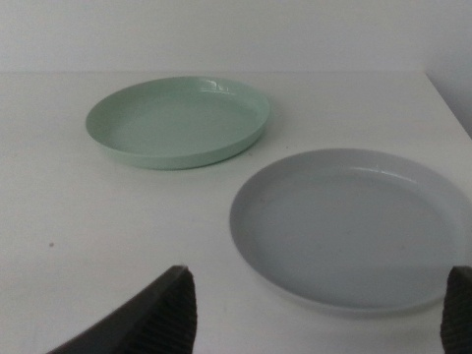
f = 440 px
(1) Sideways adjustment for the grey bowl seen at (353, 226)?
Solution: Right by 3.7 centimeters
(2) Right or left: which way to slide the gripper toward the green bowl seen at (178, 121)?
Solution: Left
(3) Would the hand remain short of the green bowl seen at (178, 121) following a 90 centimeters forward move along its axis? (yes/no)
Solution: No
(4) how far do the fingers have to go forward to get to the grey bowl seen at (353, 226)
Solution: ~21.5 centimeters
